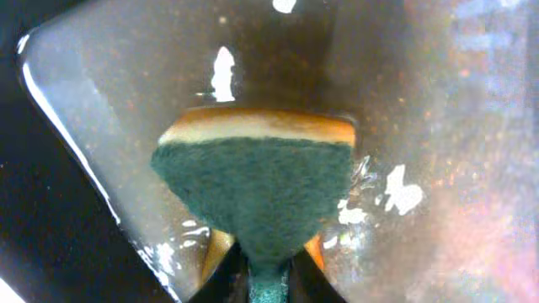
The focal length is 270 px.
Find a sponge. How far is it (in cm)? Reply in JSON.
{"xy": [253, 163], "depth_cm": 7.4}
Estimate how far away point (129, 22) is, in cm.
8.2
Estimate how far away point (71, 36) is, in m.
0.084
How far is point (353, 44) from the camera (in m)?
0.080
